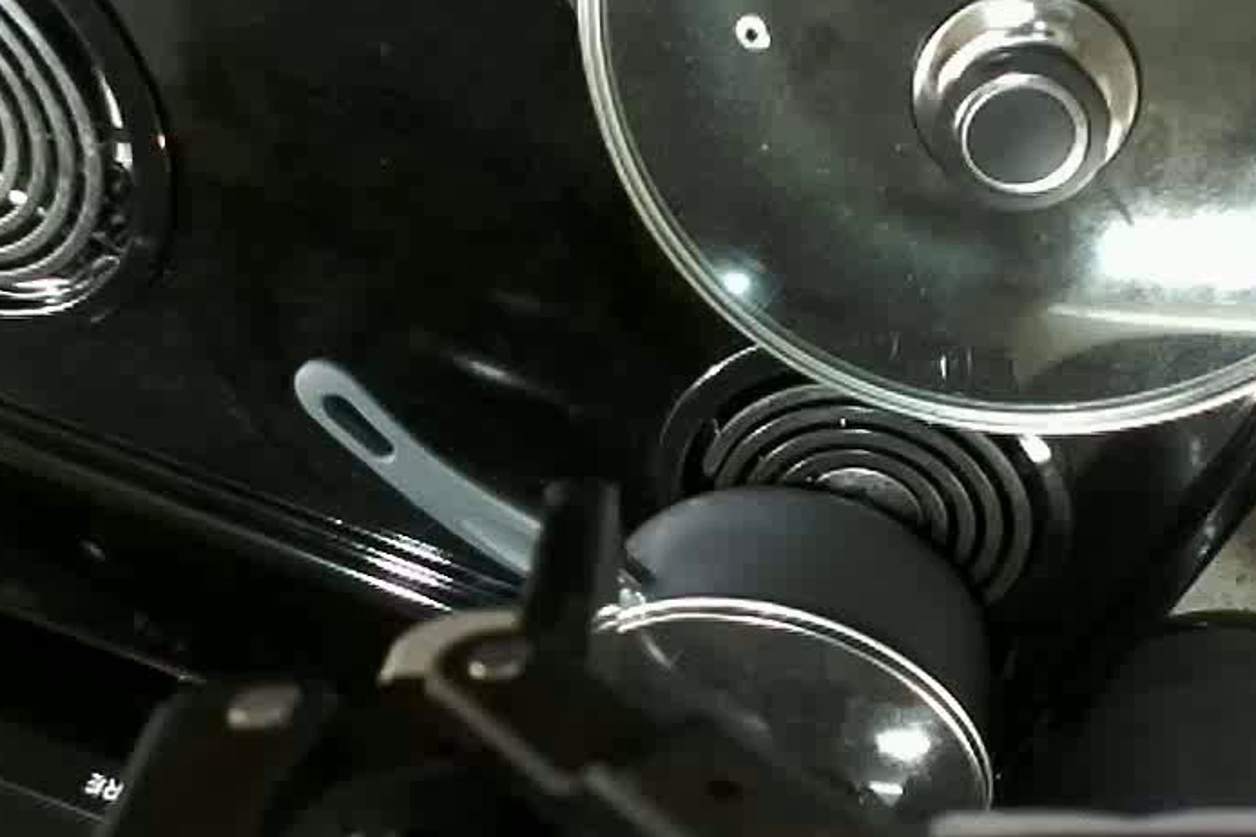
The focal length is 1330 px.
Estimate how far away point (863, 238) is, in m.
0.475
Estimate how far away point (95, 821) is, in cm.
54.7
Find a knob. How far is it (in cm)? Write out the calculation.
Location: (1023, 66)
Opposite edges: (946, 172), (1103, 14)
Apparent size = sqrt((1103 - 946)**2 + (172 - 14)**2) = 223 px
Real size ~ 7.1 cm
Distance = focal length * real size / apparent size = 1330 * 7.1 / 223 = 42.3 cm
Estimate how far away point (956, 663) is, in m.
0.533
